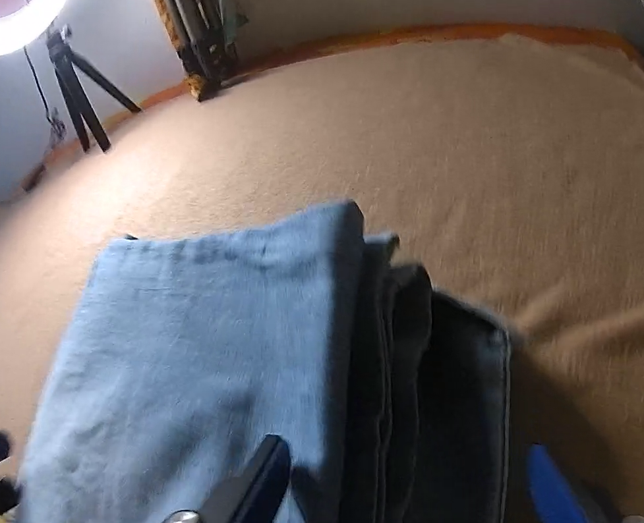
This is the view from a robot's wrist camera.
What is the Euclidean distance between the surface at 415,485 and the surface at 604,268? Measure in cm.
about 16.2 centimeters
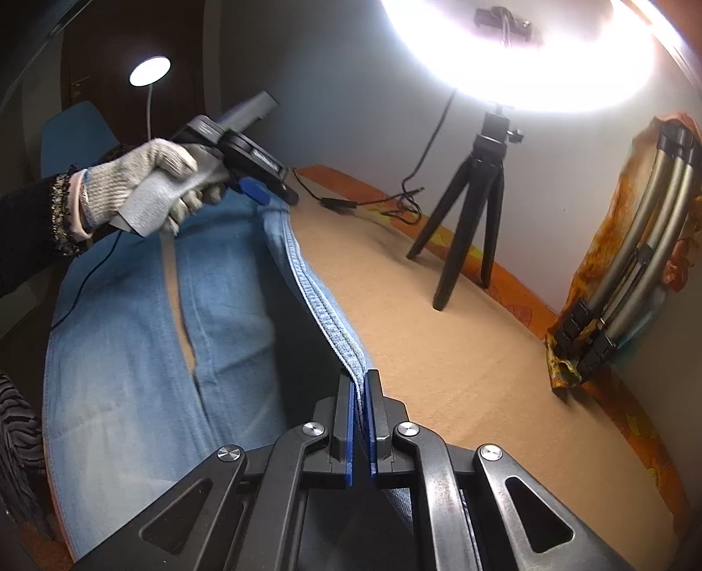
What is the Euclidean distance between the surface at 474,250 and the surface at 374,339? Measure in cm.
about 24.0 centimeters
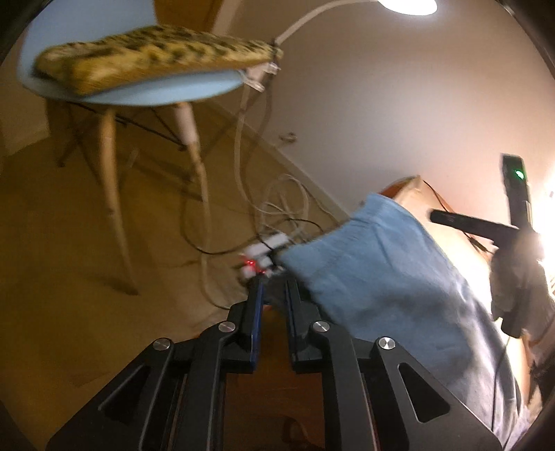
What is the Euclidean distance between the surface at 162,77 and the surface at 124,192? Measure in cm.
about 49.4 centimeters
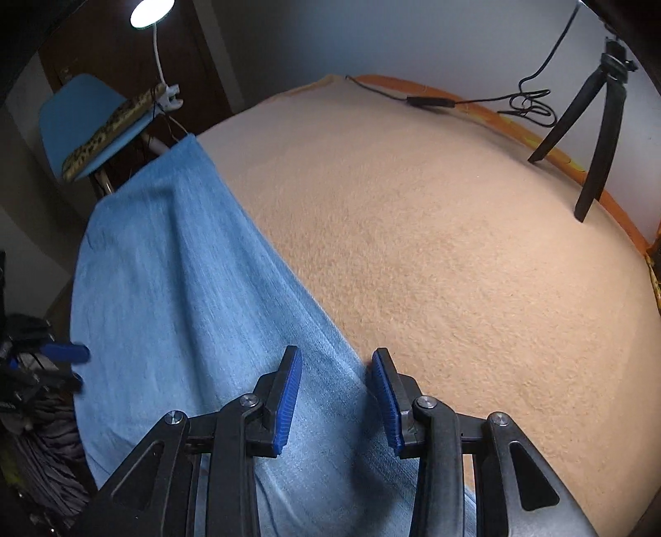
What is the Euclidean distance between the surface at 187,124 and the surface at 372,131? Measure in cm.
about 147.9 centimeters
